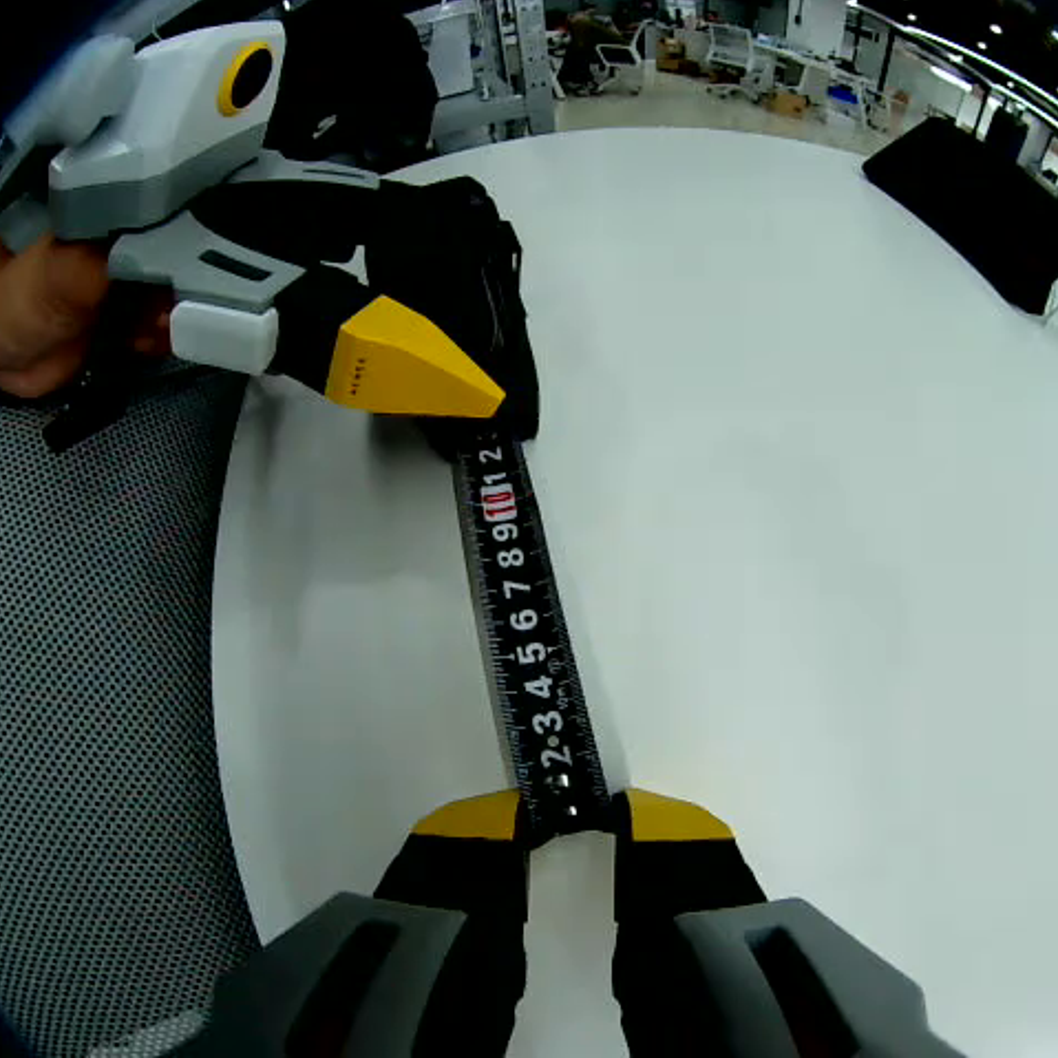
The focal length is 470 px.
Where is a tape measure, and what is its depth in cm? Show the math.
Pixel: (535, 688)
Opposite edges: (481, 646), (565, 626)
Size in pixels = sqrt((565 - 481)**2 + (646 - 626)**2) = 86 px
Real size ~ 2.3 cm
Depth = focal length * real size / size in pixels = 470 * 2.3 / 86 = 12.6 cm
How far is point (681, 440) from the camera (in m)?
0.169
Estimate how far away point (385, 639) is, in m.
0.148
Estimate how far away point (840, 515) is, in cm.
15.5
